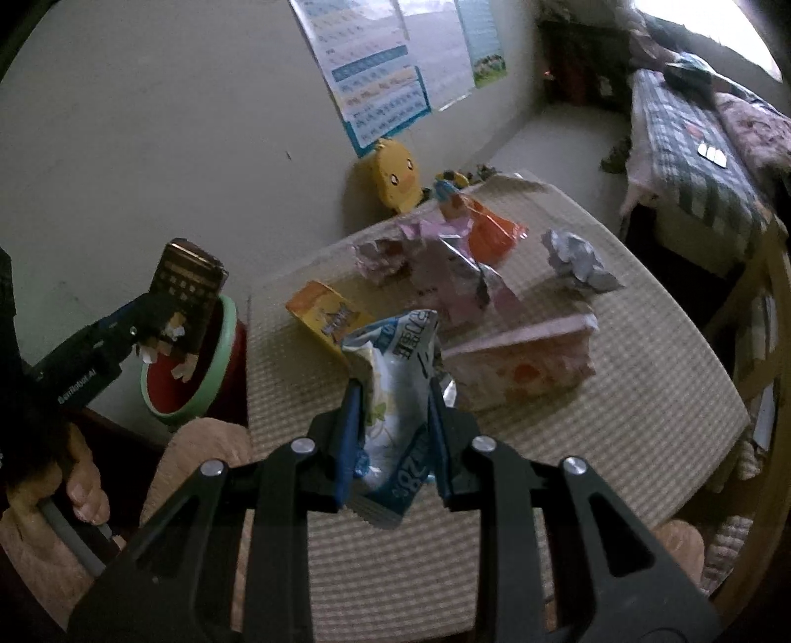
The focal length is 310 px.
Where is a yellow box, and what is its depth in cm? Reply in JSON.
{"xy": [329, 317], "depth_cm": 34.2}
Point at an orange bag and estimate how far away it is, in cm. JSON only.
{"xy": [495, 233], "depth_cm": 35.3}
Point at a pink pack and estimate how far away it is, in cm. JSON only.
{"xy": [524, 361], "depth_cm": 24.1}
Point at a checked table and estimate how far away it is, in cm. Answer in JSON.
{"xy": [618, 421], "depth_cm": 21.2}
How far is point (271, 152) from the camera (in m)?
0.608
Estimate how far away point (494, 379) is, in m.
0.245
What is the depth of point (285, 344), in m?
0.384
